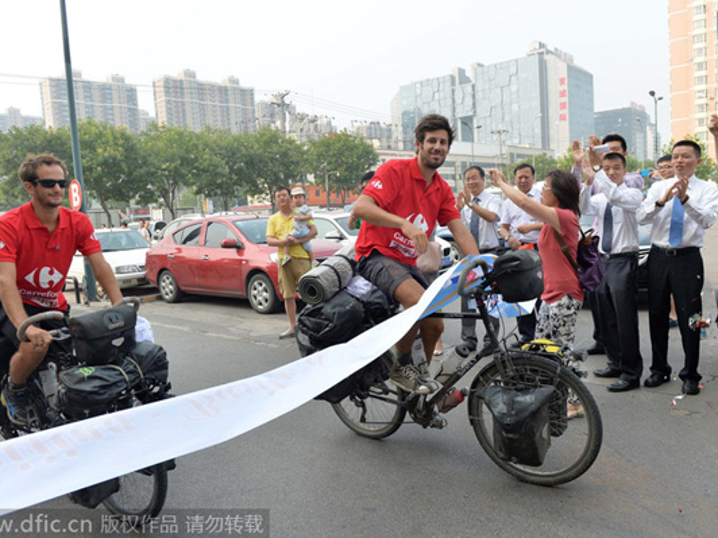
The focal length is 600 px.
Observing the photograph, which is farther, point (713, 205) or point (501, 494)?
point (713, 205)

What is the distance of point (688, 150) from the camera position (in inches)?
182

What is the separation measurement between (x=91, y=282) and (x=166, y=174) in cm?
2800

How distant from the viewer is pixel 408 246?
3.85 metres

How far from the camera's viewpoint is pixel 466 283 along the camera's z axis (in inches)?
138

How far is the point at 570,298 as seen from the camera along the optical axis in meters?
4.38

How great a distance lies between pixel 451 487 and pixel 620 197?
272 cm

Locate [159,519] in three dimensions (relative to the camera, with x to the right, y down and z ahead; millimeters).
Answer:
(-1066, 1345, 3222)

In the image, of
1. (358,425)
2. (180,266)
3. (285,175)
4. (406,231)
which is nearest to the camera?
(406,231)

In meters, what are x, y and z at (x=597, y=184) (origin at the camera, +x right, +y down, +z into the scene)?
(1.86, -0.66, 4.70)

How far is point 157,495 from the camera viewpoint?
9.89 ft

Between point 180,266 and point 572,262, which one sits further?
point 180,266

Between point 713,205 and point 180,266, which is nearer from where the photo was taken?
point 713,205

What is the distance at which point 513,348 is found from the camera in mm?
3502

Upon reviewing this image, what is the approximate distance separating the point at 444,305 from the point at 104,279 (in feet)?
6.86

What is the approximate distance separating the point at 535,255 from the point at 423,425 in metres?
1.28

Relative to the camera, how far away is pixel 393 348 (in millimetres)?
3764

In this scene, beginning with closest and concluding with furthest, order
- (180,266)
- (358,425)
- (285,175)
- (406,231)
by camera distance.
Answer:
1. (406,231)
2. (358,425)
3. (180,266)
4. (285,175)

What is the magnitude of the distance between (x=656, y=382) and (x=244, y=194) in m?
43.9

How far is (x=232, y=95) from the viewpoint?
7809 centimetres

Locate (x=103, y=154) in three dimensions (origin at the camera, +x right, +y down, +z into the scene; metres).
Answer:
(-14.68, -6.59, 34.53)

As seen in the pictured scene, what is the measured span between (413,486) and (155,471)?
1.44 m

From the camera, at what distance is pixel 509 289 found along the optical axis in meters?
3.30
